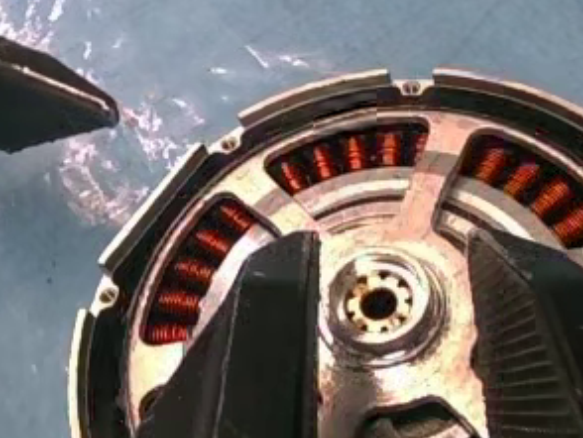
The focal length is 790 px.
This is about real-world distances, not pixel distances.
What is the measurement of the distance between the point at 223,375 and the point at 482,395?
0.045 m

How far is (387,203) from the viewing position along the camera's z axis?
128 millimetres

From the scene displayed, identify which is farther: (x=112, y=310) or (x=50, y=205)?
(x=50, y=205)

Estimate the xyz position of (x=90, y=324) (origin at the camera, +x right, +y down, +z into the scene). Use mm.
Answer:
(-31, 16, 121)

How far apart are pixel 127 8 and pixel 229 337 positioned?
17.6 cm

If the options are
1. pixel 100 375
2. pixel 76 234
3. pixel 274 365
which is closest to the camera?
pixel 274 365

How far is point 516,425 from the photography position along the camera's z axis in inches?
3.24

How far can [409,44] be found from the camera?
199mm

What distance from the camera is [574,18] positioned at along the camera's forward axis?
7.49 inches

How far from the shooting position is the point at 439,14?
20.2 centimetres

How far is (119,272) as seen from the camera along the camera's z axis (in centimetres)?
12.3

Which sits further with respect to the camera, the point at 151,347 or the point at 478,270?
the point at 151,347

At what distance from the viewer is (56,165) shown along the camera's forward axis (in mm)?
201

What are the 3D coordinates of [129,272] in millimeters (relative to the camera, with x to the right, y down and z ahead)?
(-25, 8, 123)

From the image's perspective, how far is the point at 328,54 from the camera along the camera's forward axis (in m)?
0.203

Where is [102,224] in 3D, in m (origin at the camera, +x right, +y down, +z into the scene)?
(-0.045, 0.001, 0.187)

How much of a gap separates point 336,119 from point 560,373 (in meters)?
0.072

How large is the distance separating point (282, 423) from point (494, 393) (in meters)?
0.035

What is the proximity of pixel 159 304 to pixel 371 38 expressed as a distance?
10.8 centimetres

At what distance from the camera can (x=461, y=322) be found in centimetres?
10.8

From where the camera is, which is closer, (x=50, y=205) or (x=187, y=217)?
(x=187, y=217)

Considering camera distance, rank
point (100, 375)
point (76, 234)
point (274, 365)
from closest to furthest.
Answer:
point (274, 365), point (100, 375), point (76, 234)

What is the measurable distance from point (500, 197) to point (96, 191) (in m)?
0.109
